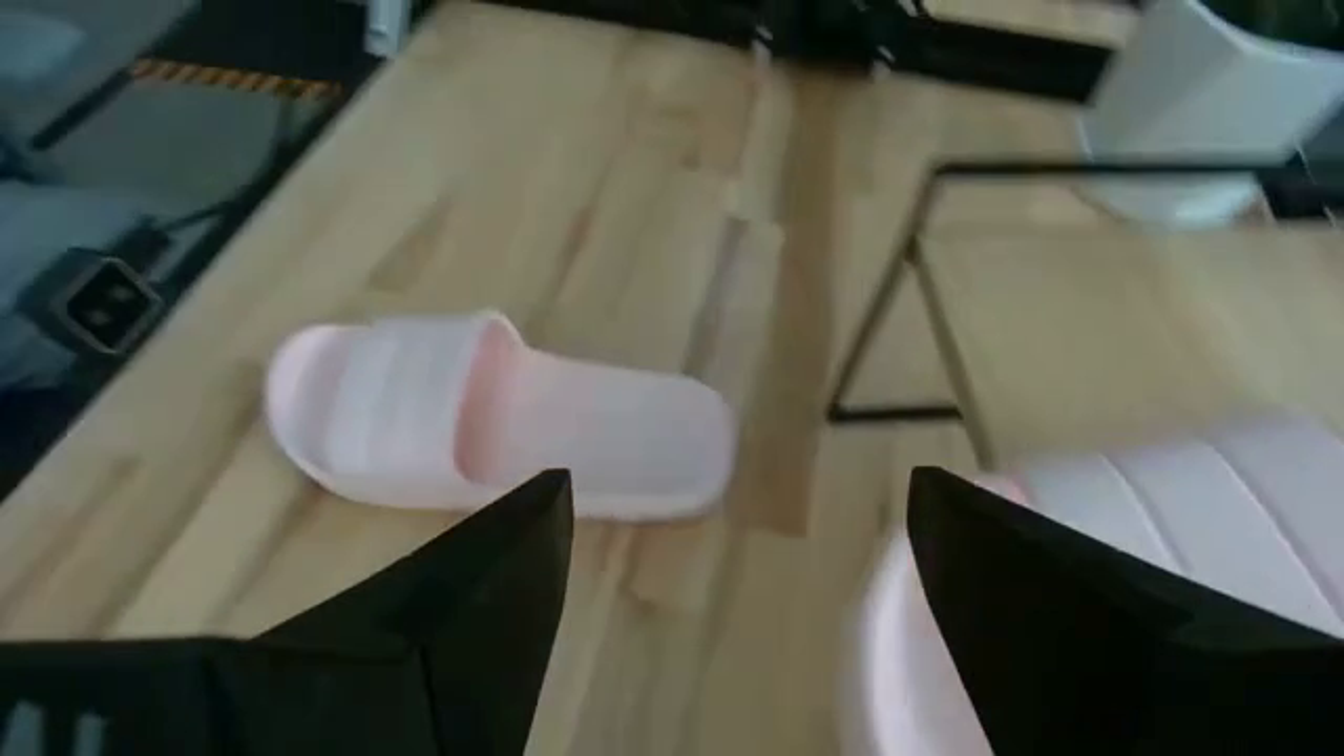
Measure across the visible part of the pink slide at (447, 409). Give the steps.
Actual size ≈ 24.4 cm
Edges: (267, 399), (734, 426)
Size in the image = √((734 − 267)² + (426 − 399)²) = 468 px
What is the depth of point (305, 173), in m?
0.495
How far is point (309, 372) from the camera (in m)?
0.363
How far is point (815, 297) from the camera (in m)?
0.452
